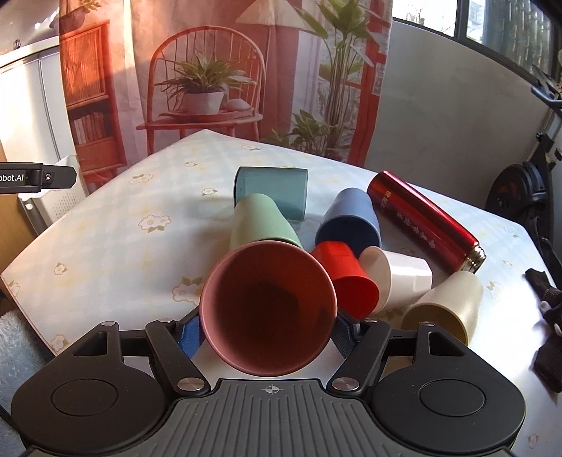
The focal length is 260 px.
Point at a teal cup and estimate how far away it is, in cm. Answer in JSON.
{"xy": [283, 184], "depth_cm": 29.9}
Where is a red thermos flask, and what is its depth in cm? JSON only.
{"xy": [426, 224], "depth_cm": 28.6}
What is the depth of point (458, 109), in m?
0.916
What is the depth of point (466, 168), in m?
1.072
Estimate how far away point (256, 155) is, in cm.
48.4
